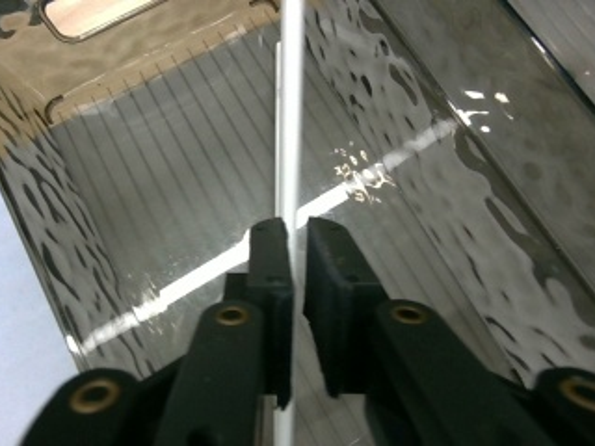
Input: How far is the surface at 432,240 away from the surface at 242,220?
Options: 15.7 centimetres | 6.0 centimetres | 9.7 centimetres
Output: 9.7 centimetres
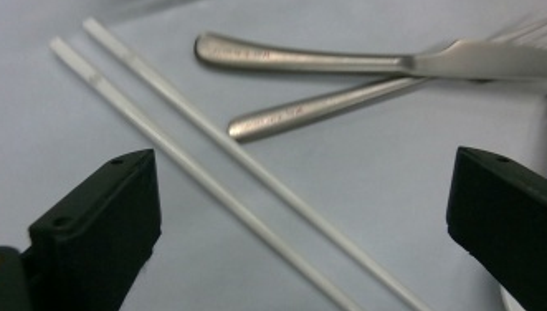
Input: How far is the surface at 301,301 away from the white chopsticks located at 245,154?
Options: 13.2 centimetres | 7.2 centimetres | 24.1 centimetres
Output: 7.2 centimetres
